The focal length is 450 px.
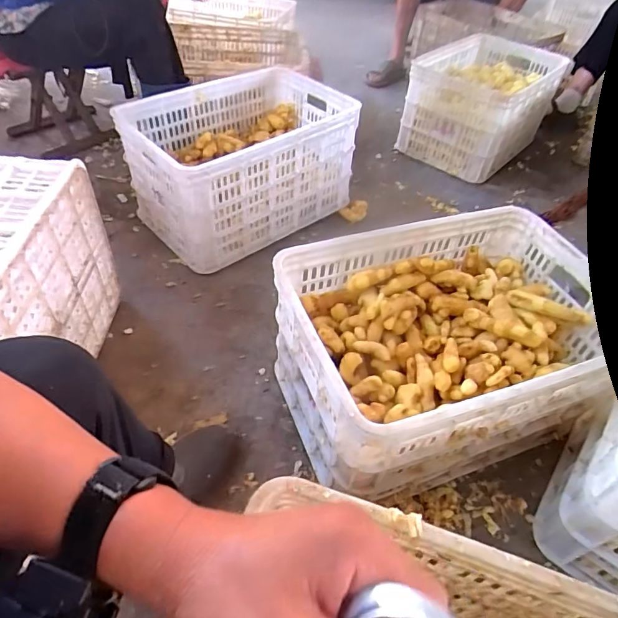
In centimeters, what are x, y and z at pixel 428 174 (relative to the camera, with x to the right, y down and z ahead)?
(41.4, -46.5, 155.4)

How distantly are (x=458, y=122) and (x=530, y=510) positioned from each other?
1.114 meters

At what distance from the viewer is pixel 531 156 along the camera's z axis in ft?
5.680

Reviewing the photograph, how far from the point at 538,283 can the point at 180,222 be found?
77.0cm

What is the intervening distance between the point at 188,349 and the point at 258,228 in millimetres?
367

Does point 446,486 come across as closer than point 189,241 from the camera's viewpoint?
Yes

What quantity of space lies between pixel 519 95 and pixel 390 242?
854 millimetres

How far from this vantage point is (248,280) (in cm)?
108.0

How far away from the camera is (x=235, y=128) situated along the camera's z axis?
4.314ft

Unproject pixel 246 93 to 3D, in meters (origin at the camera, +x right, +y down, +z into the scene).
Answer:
(-0.175, -0.601, 1.259)

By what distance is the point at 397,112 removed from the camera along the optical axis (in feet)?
6.248

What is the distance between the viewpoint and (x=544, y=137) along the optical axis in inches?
68.45

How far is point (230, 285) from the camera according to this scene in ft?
3.526

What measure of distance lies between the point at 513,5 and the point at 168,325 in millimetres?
2033

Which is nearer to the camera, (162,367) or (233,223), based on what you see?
(162,367)

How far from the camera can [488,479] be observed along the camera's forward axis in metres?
0.795

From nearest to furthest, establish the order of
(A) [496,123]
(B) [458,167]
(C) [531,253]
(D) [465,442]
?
(D) [465,442]
(C) [531,253]
(A) [496,123]
(B) [458,167]

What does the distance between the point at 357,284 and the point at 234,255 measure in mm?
423

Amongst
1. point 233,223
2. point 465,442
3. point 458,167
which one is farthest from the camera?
point 458,167

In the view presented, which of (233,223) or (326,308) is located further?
(233,223)

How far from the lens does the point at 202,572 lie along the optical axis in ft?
0.616

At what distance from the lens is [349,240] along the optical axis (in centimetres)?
76.3

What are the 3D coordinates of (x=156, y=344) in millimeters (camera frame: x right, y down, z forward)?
(-319, 75, 939)
